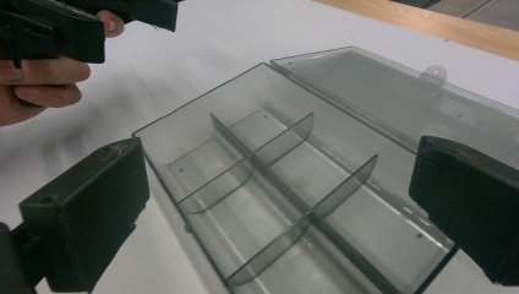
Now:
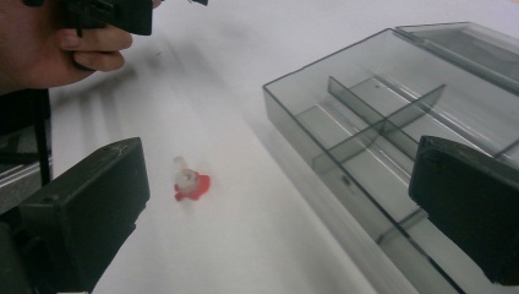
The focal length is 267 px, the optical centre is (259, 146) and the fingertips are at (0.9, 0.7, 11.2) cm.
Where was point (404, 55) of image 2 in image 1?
[283, 86]
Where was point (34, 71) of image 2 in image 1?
out of view
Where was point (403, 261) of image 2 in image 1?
out of view
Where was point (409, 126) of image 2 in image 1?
[287, 156]
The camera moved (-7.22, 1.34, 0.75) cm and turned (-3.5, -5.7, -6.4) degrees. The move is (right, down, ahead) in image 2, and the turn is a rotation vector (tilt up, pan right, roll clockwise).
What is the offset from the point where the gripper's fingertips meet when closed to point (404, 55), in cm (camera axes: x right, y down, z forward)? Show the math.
In image 1: (283, 86)
Lens distortion: small
Corrected for the turn = (283, 86) rotated by (3.5, 5.7, 6.4) degrees = (318, 72)
Parallax in x = 318 - 404 = -86 px
Pixels from centre = 318 - 259 = 59 px
Depth = (focal length × move right - pixels from centre × move ahead) / parallax = (267 × (-7.22) - 59 × 0.75) / (-86) = (-1927.74 - 44.25) / (-86) = -1971.99 / (-86) = 22.9 cm
Right of the camera ≈ 12.6 cm
Down from the camera ≈ -7.9 cm
From the fingertips = (right, down, depth) - fingertips = (12.6, -7.9, 22.9) - (0.9, 0.7, 11.2) = (11.7, -8.6, 11.7) cm
Is that point where the fingertips would close? no
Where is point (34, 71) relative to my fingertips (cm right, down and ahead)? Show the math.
In image 1: out of view, so can't triangulate
Depth ≈ 23.9 cm
Right of the camera ≈ -20.3 cm
Down from the camera ≈ -6.8 cm
From the fingertips = (right, down, depth) - fingertips = (-20.3, -6.8, 23.9) - (0.9, 0.7, 11.2) = (-21.2, -7.5, 12.7) cm
Is that point where the fingertips would close? no
